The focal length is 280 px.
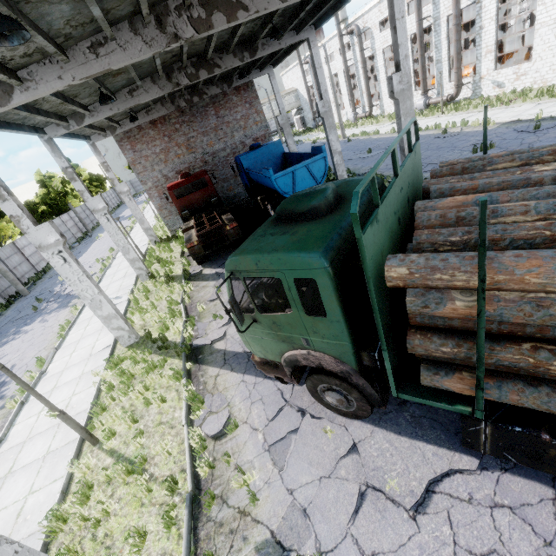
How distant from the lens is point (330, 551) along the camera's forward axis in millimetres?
3881

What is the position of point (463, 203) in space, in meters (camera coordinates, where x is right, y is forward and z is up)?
(2.08, 3.12, 0.83)

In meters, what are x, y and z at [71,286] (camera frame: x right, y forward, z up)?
(-6.72, 9.05, -0.27)

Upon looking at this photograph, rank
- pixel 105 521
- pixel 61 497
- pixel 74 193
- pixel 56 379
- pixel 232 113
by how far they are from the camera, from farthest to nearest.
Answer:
pixel 74 193
pixel 232 113
pixel 56 379
pixel 61 497
pixel 105 521

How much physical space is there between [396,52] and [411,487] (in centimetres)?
1213

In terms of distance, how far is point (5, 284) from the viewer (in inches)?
922

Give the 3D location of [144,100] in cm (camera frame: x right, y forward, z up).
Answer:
(-600, 1250, 799)

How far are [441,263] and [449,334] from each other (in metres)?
0.93

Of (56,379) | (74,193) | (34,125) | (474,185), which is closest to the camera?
(474,185)

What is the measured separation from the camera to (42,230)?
822cm

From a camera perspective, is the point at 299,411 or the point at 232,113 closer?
the point at 299,411

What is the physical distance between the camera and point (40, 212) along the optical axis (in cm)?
4112

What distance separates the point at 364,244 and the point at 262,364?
3.78 metres

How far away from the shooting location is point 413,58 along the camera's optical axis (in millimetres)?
29391

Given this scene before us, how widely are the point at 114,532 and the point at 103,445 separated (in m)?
2.28

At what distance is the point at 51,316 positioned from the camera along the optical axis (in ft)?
53.2

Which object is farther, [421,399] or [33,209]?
[33,209]

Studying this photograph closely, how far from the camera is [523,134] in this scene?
14.2 m

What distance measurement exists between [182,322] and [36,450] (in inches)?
202

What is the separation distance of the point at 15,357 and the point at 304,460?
1534 centimetres

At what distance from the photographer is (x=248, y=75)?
19.1 m

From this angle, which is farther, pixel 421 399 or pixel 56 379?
pixel 56 379

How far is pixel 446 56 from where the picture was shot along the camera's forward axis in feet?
85.6
